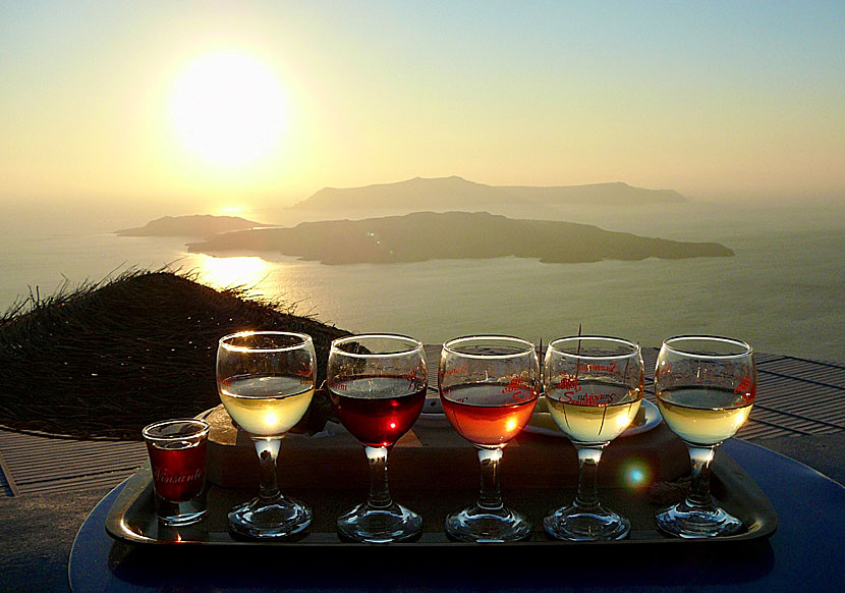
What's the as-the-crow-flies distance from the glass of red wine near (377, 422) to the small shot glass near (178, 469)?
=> 141 millimeters.
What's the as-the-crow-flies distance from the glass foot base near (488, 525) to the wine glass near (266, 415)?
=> 167 millimeters.
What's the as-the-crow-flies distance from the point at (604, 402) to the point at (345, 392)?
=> 172 millimeters.
